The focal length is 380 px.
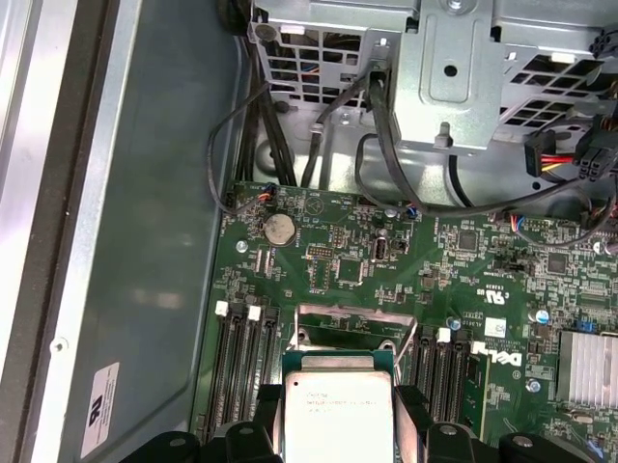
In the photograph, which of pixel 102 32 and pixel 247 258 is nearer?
pixel 102 32

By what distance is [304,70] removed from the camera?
22.7 cm

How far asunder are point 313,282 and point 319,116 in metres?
0.120

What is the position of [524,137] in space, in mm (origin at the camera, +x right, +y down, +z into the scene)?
(154, -71, 268)

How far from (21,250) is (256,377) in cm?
20.0

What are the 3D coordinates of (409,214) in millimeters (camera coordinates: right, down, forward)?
(65, -14, 244)

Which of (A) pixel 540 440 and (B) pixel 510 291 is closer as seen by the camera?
(A) pixel 540 440

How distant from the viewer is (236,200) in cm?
25.7

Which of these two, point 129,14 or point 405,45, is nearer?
point 129,14

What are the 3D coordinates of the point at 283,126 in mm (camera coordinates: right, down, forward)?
(-18, -80, 278)

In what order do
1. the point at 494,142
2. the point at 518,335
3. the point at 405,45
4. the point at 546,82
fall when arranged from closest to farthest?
1. the point at 405,45
2. the point at 546,82
3. the point at 518,335
4. the point at 494,142

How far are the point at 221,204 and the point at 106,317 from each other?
0.365 feet

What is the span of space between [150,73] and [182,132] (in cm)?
4.2

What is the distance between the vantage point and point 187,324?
22.3 cm

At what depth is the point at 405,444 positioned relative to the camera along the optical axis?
0.426 feet

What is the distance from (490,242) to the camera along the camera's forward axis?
9.75 inches

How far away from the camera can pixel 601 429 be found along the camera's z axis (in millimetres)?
233

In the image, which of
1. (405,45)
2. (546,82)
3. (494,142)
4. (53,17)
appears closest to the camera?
(405,45)

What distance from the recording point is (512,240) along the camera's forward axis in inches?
9.73

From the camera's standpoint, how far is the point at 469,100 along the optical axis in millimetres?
174

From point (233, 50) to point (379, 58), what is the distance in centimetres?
9.9

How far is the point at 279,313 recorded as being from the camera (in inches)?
9.75

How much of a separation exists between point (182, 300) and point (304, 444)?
0.104m
